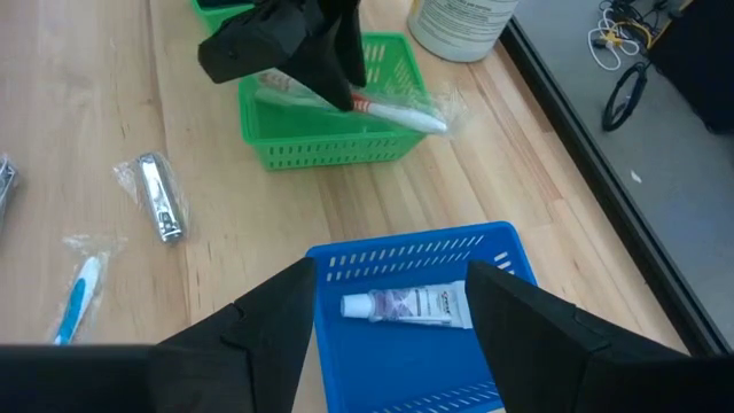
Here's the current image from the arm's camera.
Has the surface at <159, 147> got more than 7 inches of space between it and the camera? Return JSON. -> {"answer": true}
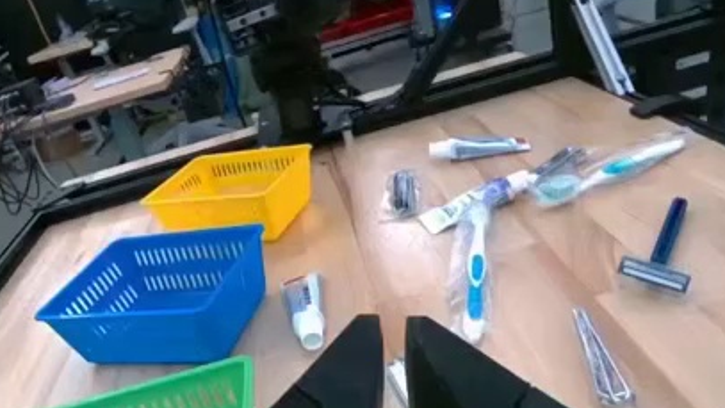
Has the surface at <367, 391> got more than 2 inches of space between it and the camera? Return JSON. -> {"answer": true}
